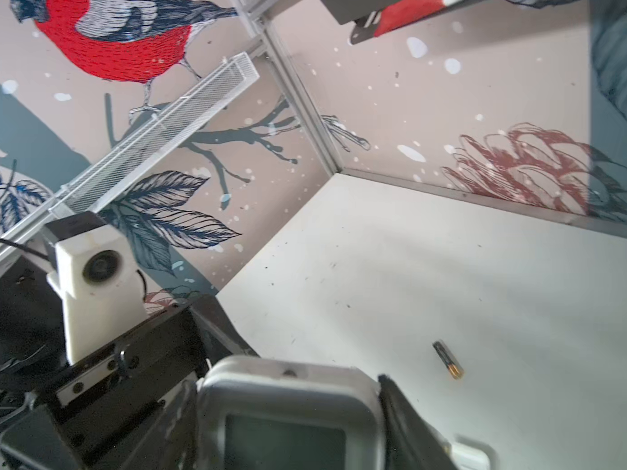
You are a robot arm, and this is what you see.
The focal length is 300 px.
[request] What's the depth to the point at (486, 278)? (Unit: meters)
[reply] About 0.436 m from the camera.
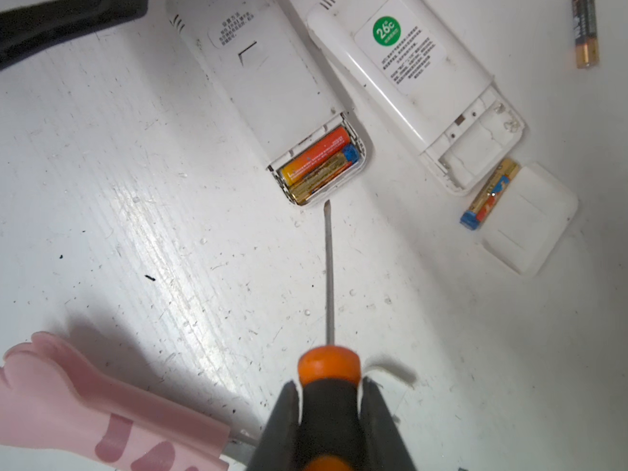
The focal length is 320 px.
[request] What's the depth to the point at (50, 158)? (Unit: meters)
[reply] About 0.193 m from the camera.
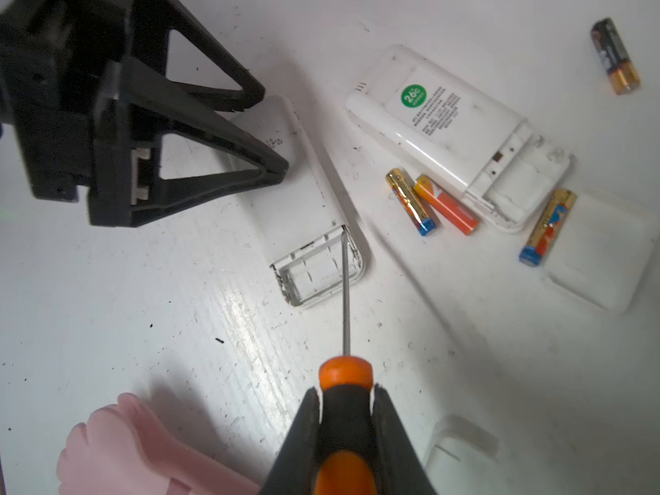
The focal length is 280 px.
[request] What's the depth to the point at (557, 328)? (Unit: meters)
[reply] About 0.138 m from the camera.
